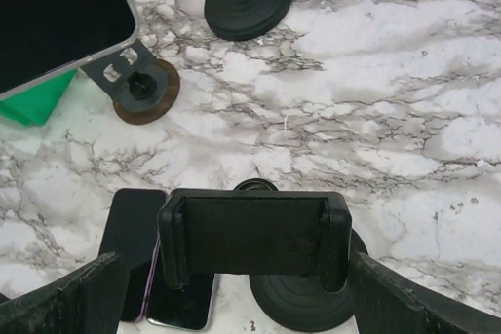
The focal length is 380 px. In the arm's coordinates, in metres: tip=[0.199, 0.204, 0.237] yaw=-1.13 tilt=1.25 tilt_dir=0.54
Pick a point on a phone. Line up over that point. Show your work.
Phone: pixel (184, 308)
Spot straight below the gripper: (238, 266)
Offset right in the picture: about -0.127 m
Offset up in the picture: about 0.015 m (measured parallel to the ground, though from here the point appears below the landing spot)
Picture right, in the arm's axes = (cos(yaw), sin(yaw)) = (cos(-1.13), sin(-1.13)) = (0.427, -0.904)
Picture up, in the arm's axes = (-sin(yaw), cos(yaw)) = (0.904, 0.427)
Move = offset right * picture right + offset up * picture up = -0.127 * (0.427, -0.904) + 0.015 * (0.904, 0.427) = (-0.041, 0.121) m
Target = tip + move = (0.199, 0.204) + (-0.041, 0.121) = (0.158, 0.325) m
Distance to move = sqrt((-0.041)^2 + 0.121^2) = 0.128 m
Lined up to begin with (within 0.02 m)? 0.128 >= 0.02, so no
